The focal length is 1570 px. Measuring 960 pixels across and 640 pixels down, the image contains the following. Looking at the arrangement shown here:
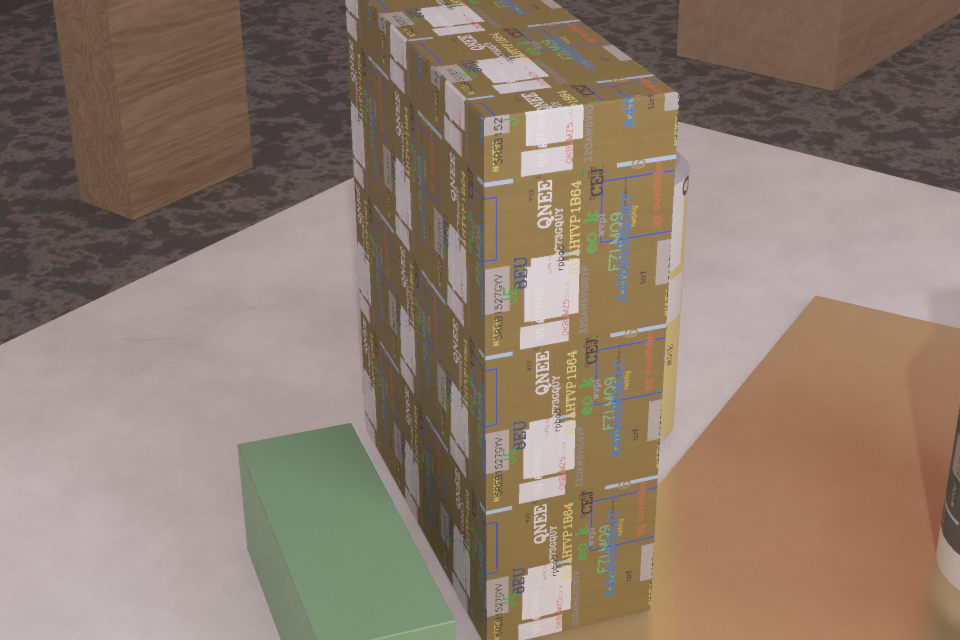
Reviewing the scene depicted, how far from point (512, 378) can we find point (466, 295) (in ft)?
0.105

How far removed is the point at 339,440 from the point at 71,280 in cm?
201.9

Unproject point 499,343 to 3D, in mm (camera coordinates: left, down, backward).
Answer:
(-6, 8, -523)

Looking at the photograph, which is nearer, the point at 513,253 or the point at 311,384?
the point at 513,253

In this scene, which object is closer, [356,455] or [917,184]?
[356,455]

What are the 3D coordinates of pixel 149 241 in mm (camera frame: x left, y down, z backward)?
(559, -133, -2665)

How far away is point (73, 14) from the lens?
8.578ft

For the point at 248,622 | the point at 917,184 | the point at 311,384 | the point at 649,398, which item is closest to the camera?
the point at 649,398

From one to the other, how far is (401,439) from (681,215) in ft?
0.490

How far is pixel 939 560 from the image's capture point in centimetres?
62.4

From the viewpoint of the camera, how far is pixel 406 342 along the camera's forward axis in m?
0.620

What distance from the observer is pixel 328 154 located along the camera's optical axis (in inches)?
118.08

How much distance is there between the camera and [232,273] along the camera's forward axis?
0.864 metres

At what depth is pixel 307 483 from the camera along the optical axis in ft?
1.932

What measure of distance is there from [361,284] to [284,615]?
0.541ft

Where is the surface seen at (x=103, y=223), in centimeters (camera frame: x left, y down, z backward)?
(65.3, -16.7, -273.0)

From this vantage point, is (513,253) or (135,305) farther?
(135,305)

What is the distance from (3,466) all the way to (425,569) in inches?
9.77

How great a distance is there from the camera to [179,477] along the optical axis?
0.689 m

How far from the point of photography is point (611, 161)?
0.506 meters

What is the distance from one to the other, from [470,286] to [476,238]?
0.85 inches

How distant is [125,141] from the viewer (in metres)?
2.667

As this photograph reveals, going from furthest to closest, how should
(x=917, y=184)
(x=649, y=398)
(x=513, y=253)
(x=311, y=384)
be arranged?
(x=917, y=184) > (x=311, y=384) > (x=649, y=398) > (x=513, y=253)
